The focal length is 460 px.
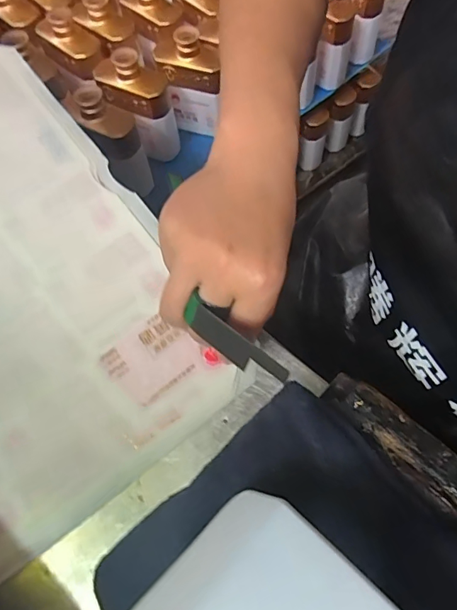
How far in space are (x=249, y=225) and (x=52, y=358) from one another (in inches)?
6.77

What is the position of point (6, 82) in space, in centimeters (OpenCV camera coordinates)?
(-19.4, -19.7, 42.2)

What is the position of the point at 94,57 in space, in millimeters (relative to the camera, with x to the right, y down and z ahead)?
(-213, -399, 757)

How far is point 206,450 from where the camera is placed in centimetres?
29.7

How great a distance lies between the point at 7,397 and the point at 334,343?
249mm

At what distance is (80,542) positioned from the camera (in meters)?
0.283

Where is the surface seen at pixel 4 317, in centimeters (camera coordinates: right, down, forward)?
(-15.7, 0.9, 34.1)

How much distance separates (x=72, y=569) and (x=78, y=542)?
0.046 feet

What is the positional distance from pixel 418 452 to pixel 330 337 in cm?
19.6

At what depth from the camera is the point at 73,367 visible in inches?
12.71

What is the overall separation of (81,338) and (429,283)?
0.760 ft

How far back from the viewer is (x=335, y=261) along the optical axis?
1.248ft

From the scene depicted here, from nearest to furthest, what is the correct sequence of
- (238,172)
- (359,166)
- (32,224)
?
(238,172) → (32,224) → (359,166)

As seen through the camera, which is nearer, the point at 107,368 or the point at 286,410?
the point at 286,410

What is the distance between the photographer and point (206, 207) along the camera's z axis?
0.256m

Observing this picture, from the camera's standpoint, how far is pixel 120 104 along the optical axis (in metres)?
0.724

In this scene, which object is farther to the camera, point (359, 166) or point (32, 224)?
point (359, 166)

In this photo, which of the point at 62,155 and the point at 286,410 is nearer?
the point at 286,410

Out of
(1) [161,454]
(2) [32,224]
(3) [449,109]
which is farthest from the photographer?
(2) [32,224]

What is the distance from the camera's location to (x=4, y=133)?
39.7cm

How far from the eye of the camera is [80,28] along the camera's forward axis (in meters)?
0.766

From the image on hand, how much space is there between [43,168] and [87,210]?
5.8 centimetres

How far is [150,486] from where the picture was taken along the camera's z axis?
0.958 ft
